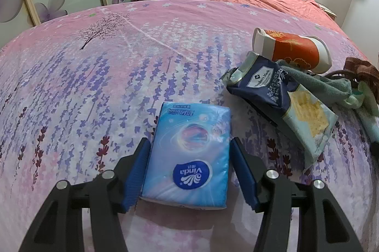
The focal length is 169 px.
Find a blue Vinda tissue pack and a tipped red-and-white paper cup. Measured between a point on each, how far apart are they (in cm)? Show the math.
Blue Vinda tissue pack: at (189, 150), depth ≈ 9.8 cm
Tipped red-and-white paper cup: at (291, 49), depth ≈ 14.5 cm
Difference across the image ≈ 13.4 cm
Depth difference = 14.5 - 9.8 = 4.7 cm
Distance = √(difference across the image² + depth difference²) = √(13.4² + 4.7²) = 14.2 cm
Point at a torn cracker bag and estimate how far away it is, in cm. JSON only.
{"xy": [283, 99], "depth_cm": 10.8}
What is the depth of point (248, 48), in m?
0.208
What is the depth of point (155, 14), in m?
0.278
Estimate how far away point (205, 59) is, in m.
0.190
